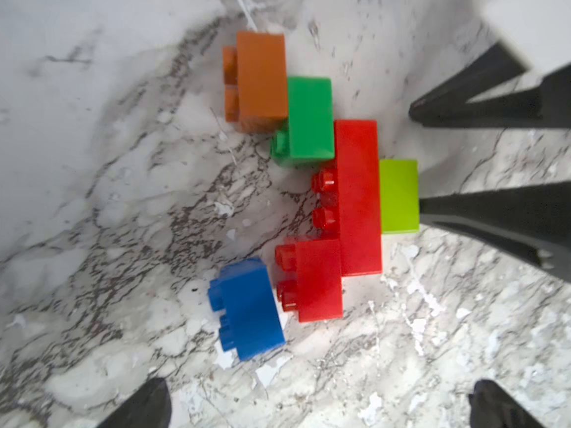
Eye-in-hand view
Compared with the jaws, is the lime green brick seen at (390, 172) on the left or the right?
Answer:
The lateral correction needed for the lime green brick seen at (390, 172) is to the right.
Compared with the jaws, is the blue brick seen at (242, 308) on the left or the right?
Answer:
The lateral correction needed for the blue brick seen at (242, 308) is to the left.
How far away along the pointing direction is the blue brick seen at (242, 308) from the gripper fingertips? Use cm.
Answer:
Along where the gripper points, the separation between its tips and the blue brick seen at (242, 308) is 3.5 cm.
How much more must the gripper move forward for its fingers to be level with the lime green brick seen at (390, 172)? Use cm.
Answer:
In the pointing direction, the distance still to close between the jaws and the lime green brick seen at (390, 172) is 7.5 cm.
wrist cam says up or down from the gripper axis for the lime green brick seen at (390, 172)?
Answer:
Per the wrist feed, pointing the jaws at the lime green brick seen at (390, 172) needs a move up.
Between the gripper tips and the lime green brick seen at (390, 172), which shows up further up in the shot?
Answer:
In the shot, the lime green brick seen at (390, 172) appears further up.
